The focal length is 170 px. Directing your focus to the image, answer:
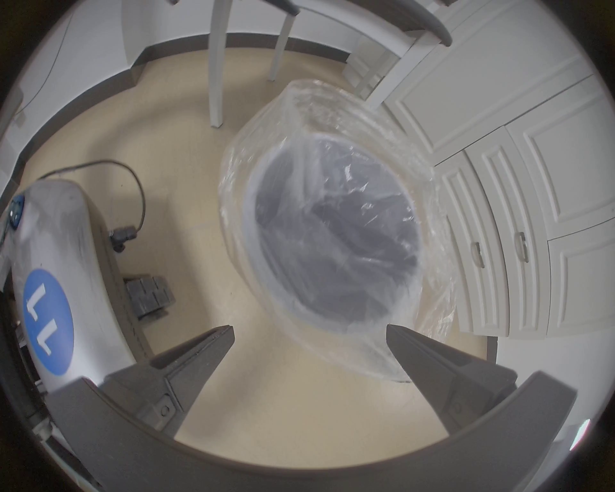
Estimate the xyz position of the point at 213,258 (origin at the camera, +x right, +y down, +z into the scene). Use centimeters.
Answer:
(-19.8, 2.5, 32.0)

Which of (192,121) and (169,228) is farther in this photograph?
(192,121)

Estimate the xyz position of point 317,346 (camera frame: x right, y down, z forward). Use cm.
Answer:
(2.2, 22.8, 34.6)

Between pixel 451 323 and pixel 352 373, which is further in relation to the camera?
pixel 451 323

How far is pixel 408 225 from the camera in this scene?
0.218 m

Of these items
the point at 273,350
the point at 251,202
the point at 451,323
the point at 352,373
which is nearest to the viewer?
the point at 251,202

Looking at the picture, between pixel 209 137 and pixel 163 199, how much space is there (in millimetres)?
209

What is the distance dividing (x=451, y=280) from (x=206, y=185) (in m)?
0.985

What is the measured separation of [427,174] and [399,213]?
1.868 ft

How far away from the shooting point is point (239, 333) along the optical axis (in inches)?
12.08

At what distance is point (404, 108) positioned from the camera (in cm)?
53.0

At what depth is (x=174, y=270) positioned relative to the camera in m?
0.284

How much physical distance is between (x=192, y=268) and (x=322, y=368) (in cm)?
37.4

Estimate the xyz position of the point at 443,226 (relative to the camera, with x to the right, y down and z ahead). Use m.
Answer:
(0.584, -0.087, 0.593)

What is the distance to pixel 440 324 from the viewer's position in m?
0.538

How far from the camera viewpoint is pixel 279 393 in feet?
0.992

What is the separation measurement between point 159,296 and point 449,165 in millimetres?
915

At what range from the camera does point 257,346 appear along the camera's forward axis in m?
0.313

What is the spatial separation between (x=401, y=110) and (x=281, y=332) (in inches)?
37.14

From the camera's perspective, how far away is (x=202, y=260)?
0.310 metres

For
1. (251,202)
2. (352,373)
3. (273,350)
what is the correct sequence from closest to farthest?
1. (251,202)
2. (273,350)
3. (352,373)

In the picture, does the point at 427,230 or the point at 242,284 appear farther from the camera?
the point at 427,230

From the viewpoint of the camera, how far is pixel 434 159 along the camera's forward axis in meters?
0.523
